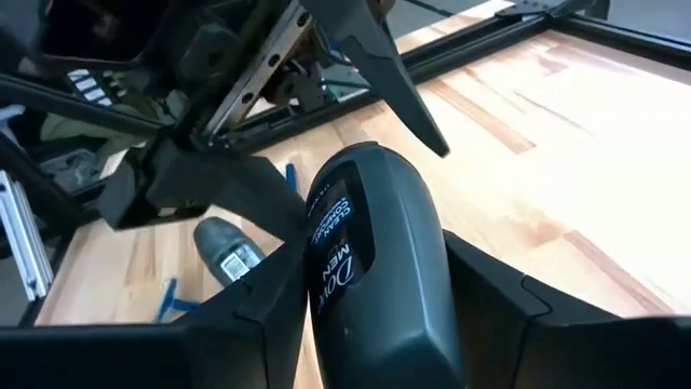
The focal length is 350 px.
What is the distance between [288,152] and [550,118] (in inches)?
11.92

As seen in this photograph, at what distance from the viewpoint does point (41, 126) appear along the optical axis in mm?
1652

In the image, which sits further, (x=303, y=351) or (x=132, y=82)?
(x=303, y=351)

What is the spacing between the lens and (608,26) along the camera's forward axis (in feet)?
1.439

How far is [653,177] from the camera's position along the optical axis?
279 millimetres

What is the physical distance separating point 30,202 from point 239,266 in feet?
1.047

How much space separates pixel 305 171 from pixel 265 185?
267mm

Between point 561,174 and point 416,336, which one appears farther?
point 561,174

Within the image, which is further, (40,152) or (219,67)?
(40,152)

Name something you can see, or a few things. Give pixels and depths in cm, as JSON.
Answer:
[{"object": "dark grey oblong tube", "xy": [373, 271], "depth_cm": 7.6}]

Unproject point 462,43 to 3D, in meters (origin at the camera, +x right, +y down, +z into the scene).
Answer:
(0.176, -0.220, 0.516)

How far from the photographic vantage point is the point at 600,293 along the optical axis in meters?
0.228

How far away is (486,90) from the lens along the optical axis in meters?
0.437

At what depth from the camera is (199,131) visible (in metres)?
0.151

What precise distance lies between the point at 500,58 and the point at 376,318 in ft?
1.667

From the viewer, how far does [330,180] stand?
10.7 centimetres

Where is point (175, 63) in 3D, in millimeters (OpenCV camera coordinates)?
(-63, -48, 130)

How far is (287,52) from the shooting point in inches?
5.72
